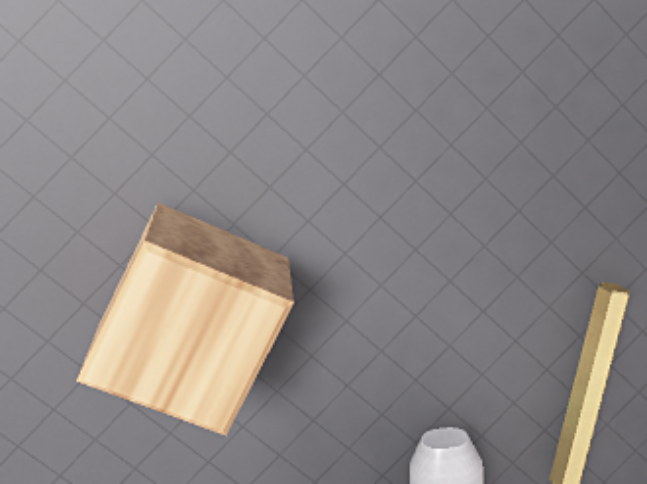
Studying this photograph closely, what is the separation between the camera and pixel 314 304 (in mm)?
188

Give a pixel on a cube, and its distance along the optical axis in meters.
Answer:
[191, 320], 0.159 meters

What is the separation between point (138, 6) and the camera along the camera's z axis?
0.17 meters

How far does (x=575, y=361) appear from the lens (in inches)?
7.73

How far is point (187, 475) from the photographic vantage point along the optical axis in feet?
0.65

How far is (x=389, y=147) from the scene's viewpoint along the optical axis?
0.18m

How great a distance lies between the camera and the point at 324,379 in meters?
0.19

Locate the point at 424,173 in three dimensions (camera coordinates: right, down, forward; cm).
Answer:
(1.9, -1.3, 18.2)

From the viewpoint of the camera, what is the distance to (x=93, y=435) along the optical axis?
0.631 ft

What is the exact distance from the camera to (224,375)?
0.533ft
